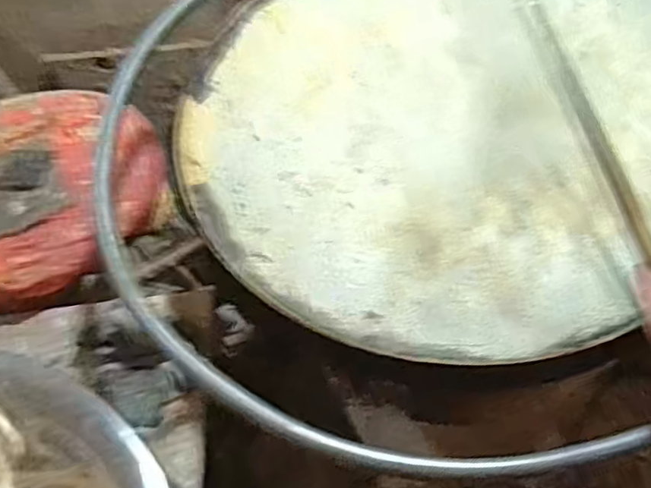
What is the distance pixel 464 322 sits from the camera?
0.518m

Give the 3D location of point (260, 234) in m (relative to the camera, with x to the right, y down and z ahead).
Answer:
(-0.057, -0.011, 0.602)

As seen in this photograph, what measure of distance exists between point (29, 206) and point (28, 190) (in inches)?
0.98

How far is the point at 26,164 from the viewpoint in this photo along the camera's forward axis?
2.889 ft

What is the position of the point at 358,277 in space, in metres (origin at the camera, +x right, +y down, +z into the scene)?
(0.035, 0.031, 0.557)

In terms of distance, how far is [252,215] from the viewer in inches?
24.17

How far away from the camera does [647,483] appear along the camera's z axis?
94.7 cm

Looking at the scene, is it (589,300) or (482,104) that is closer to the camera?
(589,300)

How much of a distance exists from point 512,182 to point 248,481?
93.9cm

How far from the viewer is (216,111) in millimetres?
692

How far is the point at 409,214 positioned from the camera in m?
0.575

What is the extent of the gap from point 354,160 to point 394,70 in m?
0.135

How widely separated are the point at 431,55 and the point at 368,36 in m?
0.093

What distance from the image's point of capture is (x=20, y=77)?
1231mm

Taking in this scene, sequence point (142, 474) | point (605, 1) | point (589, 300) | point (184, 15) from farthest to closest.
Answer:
point (184, 15)
point (605, 1)
point (142, 474)
point (589, 300)

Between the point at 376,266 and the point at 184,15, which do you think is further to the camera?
the point at 184,15

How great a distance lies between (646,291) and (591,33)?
1.258ft

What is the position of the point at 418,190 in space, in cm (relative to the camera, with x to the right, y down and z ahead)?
(9.8, -5.4, 58.6)

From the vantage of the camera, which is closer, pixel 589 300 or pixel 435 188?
pixel 589 300

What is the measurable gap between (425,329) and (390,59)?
13.42 inches

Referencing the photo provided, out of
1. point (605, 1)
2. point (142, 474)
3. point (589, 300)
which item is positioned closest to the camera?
point (589, 300)

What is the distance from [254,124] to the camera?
0.673 meters

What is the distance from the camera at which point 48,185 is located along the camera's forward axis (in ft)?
2.830
